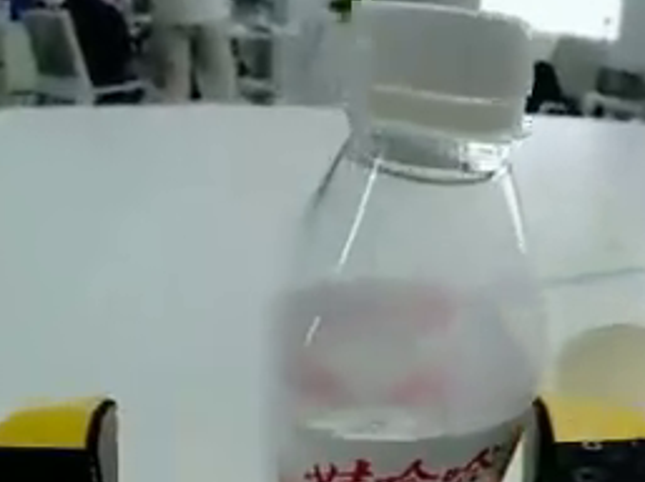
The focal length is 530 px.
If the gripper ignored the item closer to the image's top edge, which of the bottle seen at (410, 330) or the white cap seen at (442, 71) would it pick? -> the bottle
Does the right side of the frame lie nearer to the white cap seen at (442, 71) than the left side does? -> yes
